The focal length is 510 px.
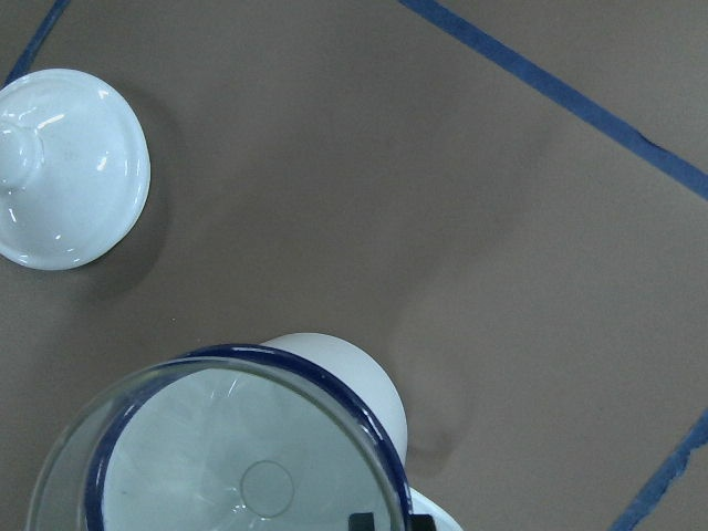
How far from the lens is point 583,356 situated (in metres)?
0.244

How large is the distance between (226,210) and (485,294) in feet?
0.464

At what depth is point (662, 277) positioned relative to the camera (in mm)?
239

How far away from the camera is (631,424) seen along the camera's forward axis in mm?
241

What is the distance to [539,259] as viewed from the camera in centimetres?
24.8

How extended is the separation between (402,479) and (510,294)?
12.1cm

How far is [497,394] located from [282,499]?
11.6cm

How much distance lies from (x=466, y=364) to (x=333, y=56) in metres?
0.171

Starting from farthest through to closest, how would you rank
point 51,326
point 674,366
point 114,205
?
point 51,326 > point 114,205 > point 674,366

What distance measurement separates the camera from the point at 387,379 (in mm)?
255

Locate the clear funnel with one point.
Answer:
(222, 466)

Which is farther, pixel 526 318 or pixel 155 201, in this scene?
pixel 155 201

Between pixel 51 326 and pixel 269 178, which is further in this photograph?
pixel 51 326

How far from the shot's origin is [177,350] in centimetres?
27.8

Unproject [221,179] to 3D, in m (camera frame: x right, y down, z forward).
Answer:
(-0.071, -0.047, 0.275)

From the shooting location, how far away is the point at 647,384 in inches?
9.44

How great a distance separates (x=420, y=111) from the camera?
0.846 ft

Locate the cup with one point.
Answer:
(344,371)

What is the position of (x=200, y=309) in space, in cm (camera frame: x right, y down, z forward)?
(-8.2, 2.2, 27.6)
